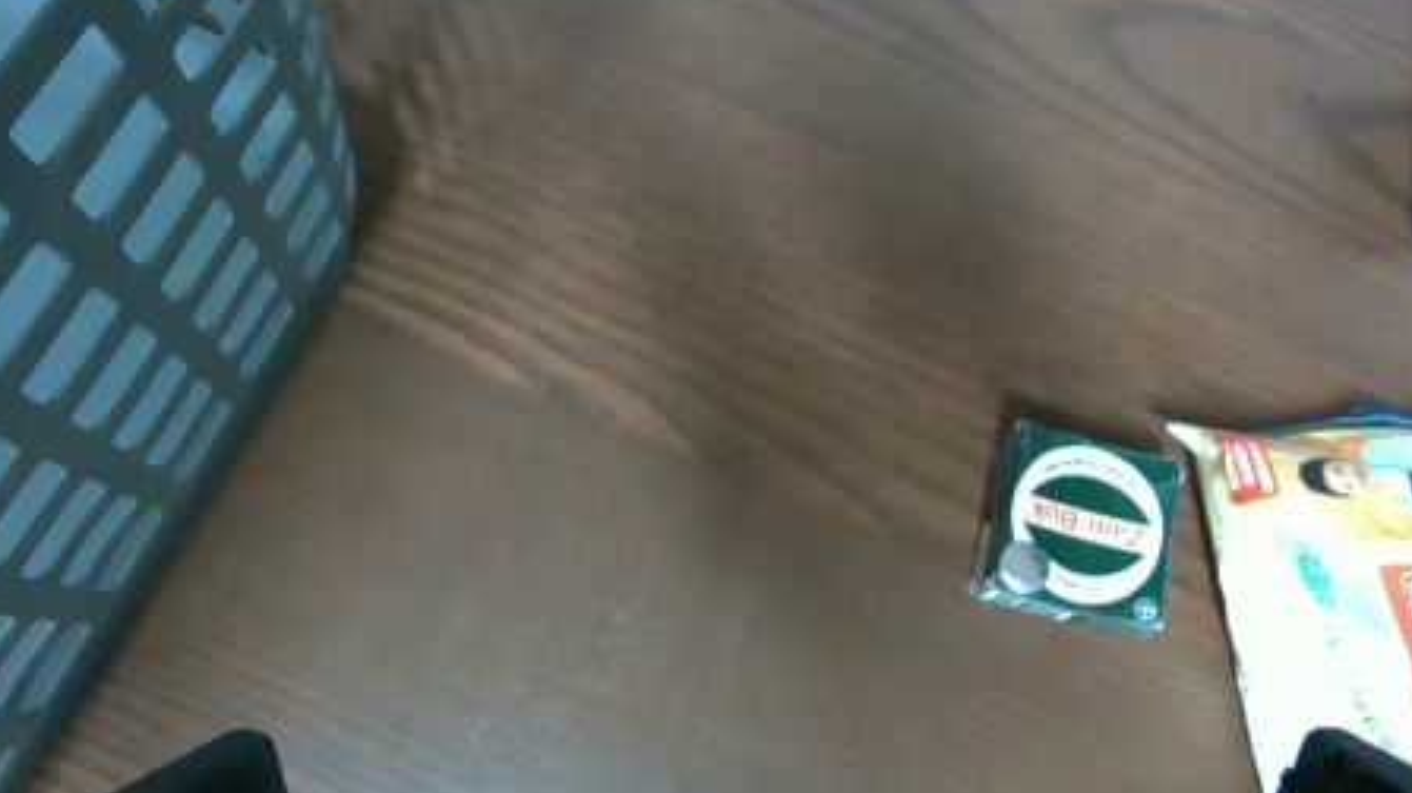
What is the depth value of the green packet located at (x=1078, y=494)? Round it. Answer: 14 in
Can the hand, opened 6 in, get around the green packet located at (x=1078, y=494)? Answer: Yes
